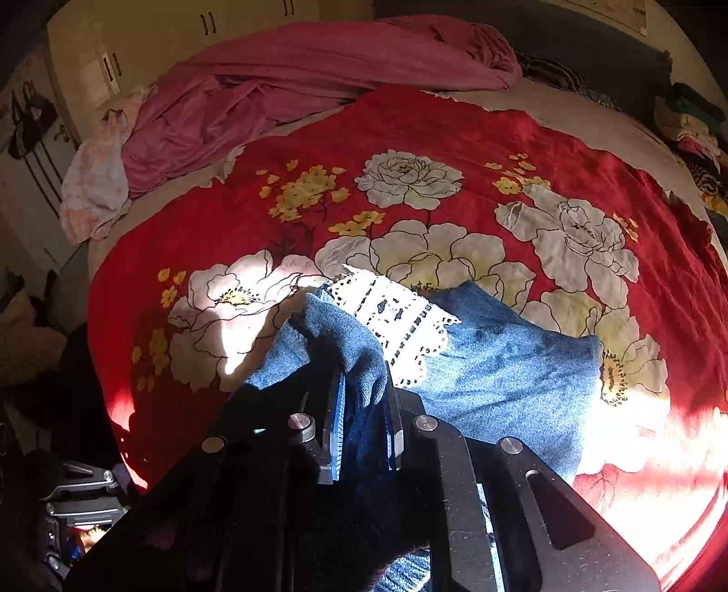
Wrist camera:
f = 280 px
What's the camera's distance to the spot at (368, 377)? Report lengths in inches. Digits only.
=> 4.2
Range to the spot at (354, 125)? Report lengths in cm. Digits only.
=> 41.0
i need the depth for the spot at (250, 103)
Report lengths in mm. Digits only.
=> 449
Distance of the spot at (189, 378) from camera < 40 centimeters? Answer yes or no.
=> yes
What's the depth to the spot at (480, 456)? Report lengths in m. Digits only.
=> 0.068
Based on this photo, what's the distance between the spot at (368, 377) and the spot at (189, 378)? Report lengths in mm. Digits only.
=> 148
